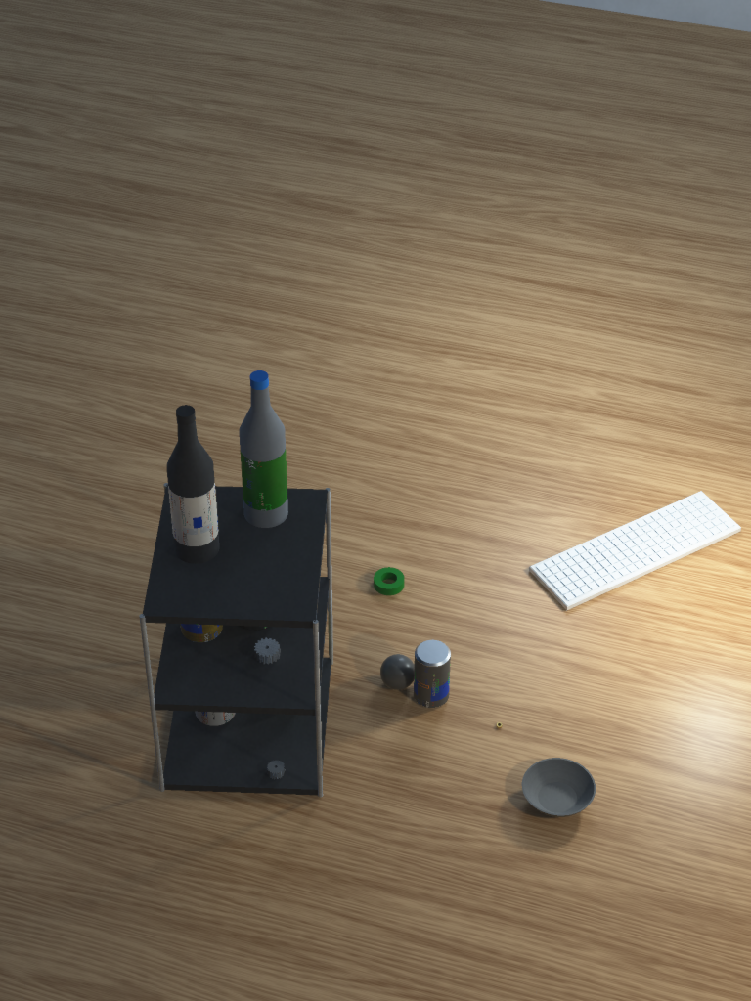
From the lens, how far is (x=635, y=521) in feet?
12.836

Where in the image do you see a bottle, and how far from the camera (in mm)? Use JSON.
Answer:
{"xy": [263, 458], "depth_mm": 3163}

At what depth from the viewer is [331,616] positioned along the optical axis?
11.647 feet

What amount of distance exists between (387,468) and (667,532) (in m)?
0.604

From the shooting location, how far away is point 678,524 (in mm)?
3902

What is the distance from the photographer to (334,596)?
12.377 feet

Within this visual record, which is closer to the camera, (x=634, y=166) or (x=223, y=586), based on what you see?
(x=223, y=586)

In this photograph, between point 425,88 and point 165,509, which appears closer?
point 165,509

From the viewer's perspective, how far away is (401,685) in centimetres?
355.8

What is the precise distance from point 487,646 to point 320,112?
1.972m

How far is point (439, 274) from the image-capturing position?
4566 mm

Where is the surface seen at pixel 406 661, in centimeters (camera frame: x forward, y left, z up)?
(356.1, -5.7, -29.9)

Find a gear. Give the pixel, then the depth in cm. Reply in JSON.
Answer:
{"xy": [276, 769], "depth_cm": 341.0}

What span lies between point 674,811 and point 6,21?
10.633ft

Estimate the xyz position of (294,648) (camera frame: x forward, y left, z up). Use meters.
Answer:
(3.356, 0.141, -0.259)

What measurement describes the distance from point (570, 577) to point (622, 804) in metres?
0.554

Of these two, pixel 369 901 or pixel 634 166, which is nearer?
pixel 369 901

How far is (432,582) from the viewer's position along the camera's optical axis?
3.803 meters

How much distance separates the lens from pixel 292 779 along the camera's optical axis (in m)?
3.414
